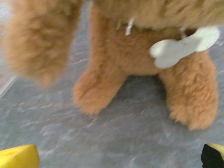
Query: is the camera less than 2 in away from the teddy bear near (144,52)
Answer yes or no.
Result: No
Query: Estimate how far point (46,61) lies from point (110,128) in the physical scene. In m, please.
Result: 0.117 m
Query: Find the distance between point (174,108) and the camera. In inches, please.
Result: 6.4 in
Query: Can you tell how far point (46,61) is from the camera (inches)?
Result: 3.6 in
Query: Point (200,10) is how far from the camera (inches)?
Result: 2.8 in
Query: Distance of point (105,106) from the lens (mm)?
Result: 205 mm
